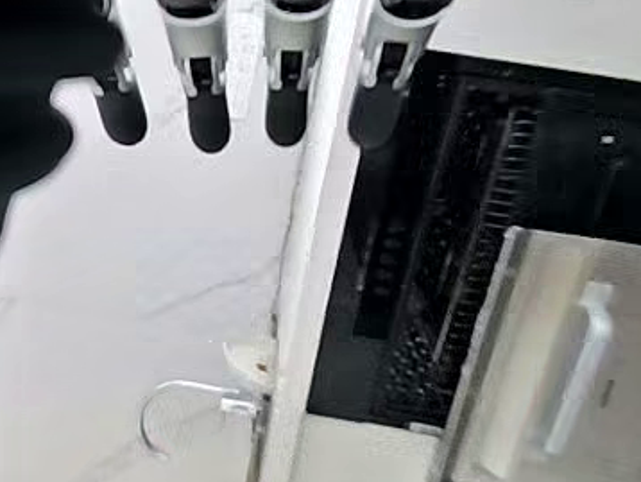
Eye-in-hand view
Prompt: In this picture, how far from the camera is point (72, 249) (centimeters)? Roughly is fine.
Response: About 89 cm.

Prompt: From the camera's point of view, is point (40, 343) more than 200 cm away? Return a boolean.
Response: False

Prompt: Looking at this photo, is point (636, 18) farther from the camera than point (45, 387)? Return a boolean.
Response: False

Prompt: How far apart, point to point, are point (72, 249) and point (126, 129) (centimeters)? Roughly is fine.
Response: About 79 cm.

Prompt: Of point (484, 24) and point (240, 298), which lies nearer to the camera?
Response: Point (484, 24).

